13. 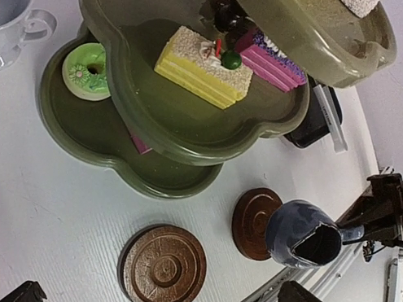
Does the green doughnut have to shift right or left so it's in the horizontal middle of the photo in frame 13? right
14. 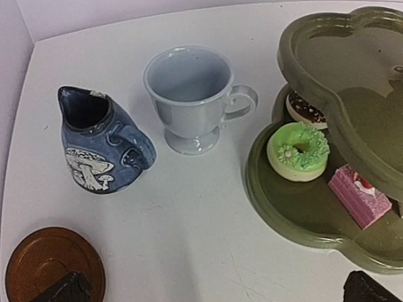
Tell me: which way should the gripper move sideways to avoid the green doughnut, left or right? left
